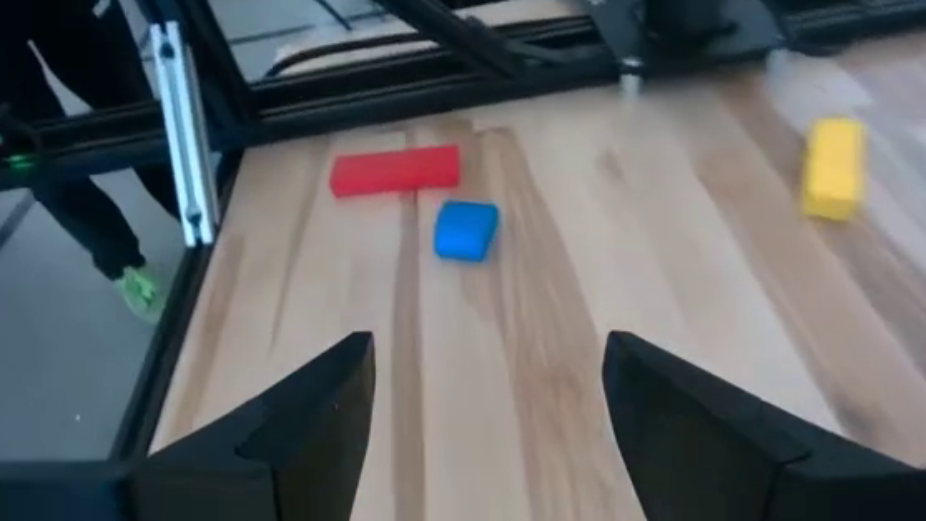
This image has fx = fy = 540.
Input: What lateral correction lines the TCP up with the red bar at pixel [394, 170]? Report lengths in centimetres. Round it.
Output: left: 4
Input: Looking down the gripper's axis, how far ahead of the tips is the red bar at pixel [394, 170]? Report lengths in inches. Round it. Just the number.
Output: 11
